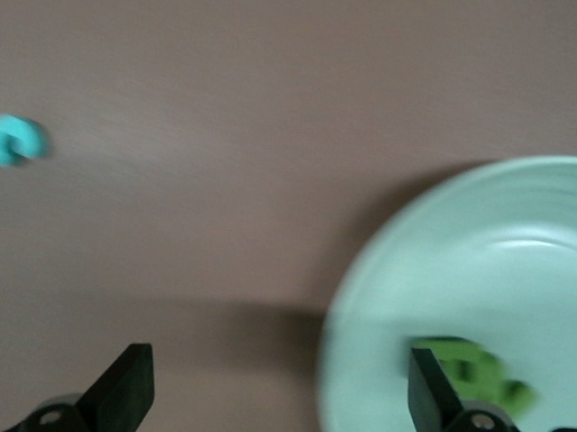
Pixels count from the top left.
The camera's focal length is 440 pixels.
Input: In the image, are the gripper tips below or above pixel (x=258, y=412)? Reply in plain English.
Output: In the image, the gripper tips are above pixel (x=258, y=412).
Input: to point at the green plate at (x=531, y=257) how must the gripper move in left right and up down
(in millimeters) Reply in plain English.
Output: 116 millimeters to the right and 33 millimeters up, then it's aligned.
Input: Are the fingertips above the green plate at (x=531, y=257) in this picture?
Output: No.
